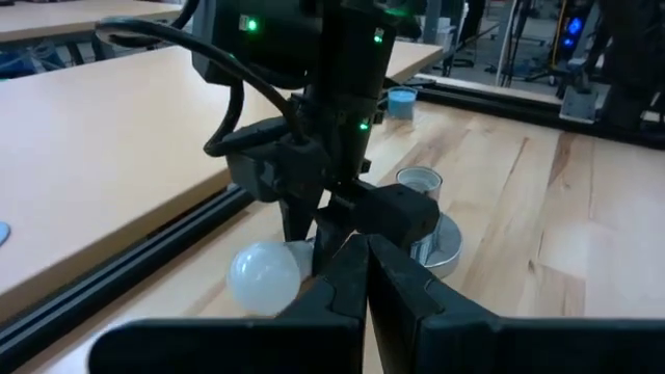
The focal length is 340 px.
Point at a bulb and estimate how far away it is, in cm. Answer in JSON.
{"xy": [264, 281], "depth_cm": 24.0}
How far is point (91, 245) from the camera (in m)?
0.33
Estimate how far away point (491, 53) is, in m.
3.31
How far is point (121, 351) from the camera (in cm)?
3.4
